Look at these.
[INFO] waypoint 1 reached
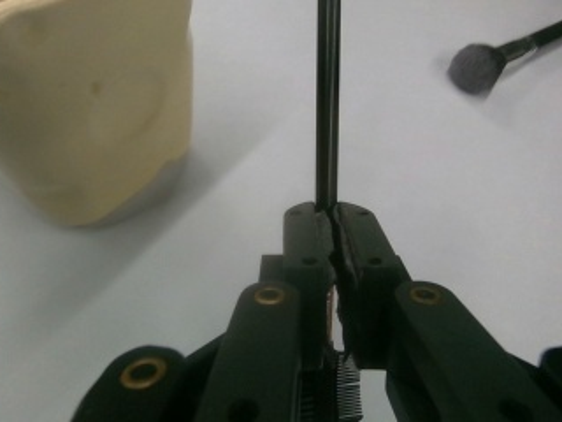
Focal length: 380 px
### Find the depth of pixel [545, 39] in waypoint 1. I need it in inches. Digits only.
12

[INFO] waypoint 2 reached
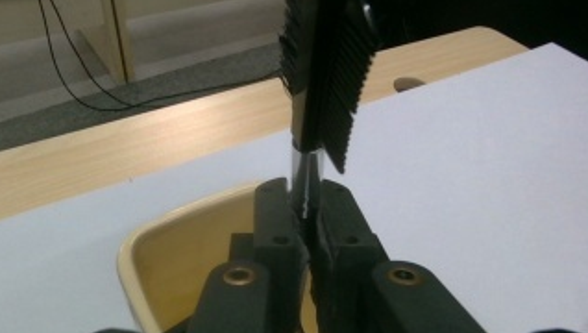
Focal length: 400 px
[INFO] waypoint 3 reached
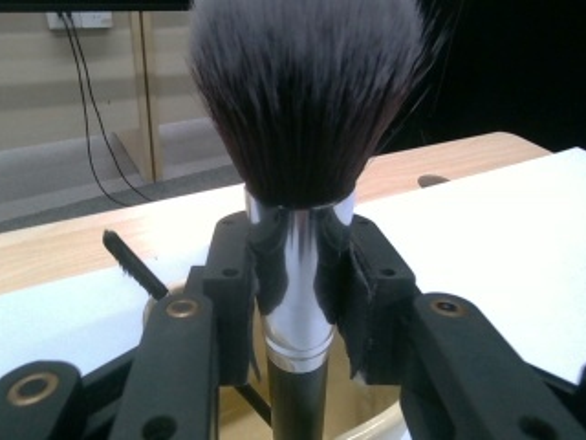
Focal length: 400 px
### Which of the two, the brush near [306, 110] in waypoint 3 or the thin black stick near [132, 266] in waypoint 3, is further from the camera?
thin black stick

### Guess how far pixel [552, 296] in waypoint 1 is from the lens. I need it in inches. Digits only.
8

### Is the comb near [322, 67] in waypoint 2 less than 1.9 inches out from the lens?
nope

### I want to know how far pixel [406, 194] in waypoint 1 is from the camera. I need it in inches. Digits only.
9

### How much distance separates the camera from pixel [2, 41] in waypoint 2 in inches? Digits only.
44

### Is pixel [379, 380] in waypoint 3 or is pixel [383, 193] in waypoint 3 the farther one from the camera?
pixel [383, 193] in waypoint 3

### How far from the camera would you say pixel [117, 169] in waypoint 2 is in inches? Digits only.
14

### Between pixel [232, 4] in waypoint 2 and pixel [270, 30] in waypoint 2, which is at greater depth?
pixel [270, 30] in waypoint 2

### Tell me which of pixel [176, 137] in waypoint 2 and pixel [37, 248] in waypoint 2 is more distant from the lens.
pixel [176, 137] in waypoint 2

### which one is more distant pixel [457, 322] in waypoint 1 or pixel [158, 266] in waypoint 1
pixel [158, 266] in waypoint 1

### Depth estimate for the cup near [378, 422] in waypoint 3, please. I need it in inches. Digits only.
4

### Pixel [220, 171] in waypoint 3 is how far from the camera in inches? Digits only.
66

